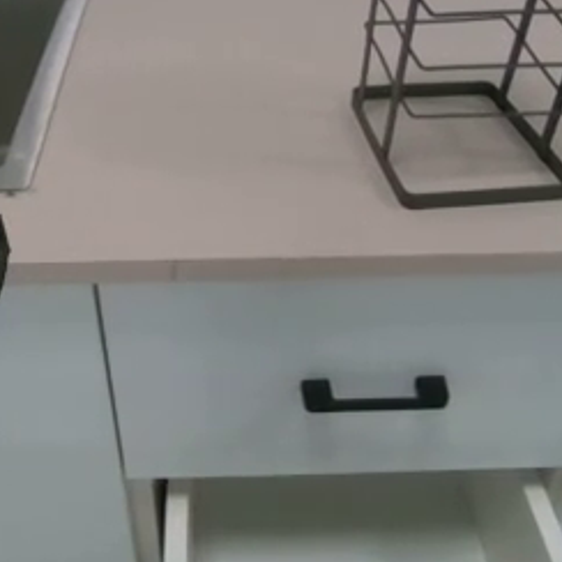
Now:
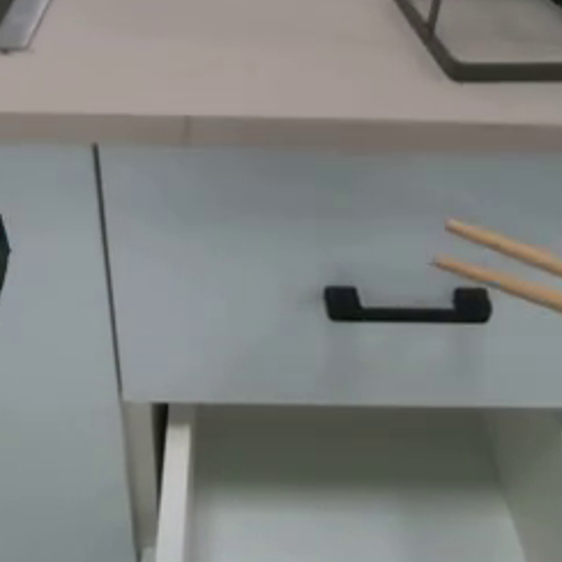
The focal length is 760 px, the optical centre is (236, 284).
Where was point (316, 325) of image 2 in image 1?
[295, 415]
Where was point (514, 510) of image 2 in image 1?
[486, 545]
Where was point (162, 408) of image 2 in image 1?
[162, 483]
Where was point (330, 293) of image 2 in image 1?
[306, 385]
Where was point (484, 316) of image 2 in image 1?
[443, 402]
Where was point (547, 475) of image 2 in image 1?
[511, 520]
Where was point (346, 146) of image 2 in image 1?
[313, 278]
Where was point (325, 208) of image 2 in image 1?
[299, 321]
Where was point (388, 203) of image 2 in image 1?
[353, 315]
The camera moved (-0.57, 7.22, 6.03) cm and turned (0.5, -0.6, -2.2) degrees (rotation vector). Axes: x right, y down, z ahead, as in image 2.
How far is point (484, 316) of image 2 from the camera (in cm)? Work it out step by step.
Match in image 1: (443, 402)
Lens distortion: small
Corrected for the turn = (443, 402) rotated by (-0.5, 0.6, 2.2) degrees = (447, 417)
Parallax in y = 417 - 316 = 101 px
Pixels from centre = 417 - 284 = 133 px
Depth = (focal length * move down - pixels from centre * move ahead) / parallax = (760 * 7.22 - 133 * 6.03) / 101 = (5487.2 - 801.99) / 101 = 4685.21 / 101 = 46.4 cm
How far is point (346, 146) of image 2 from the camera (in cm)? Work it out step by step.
Match in image 1: (313, 278)
Lens distortion: small
Corrected for the turn = (313, 278) rotated by (-0.5, 0.6, 2.2) degrees = (321, 288)
Parallax in y = 288 - 146 = 142 px
Pixels from centre = 288 - 284 = 4 px
Depth = (focal length * move down - pixels from centre * move ahead) / parallax = (760 * 7.22 - 4 * 6.03) / 142 = (5487.2 - 24.12) / 142 = 5463.08 / 142 = 38.5 cm
